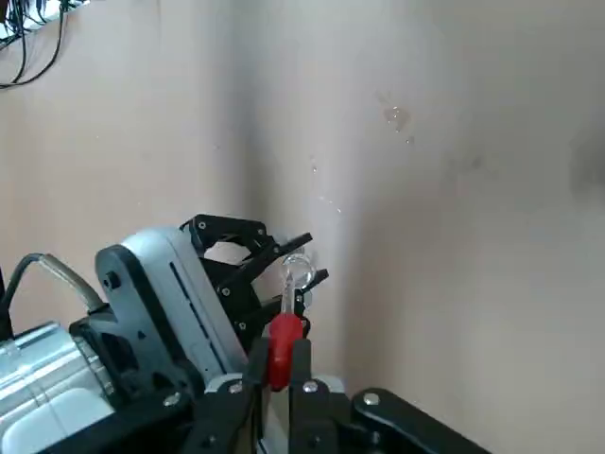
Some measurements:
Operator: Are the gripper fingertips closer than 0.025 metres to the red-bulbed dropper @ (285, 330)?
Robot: yes
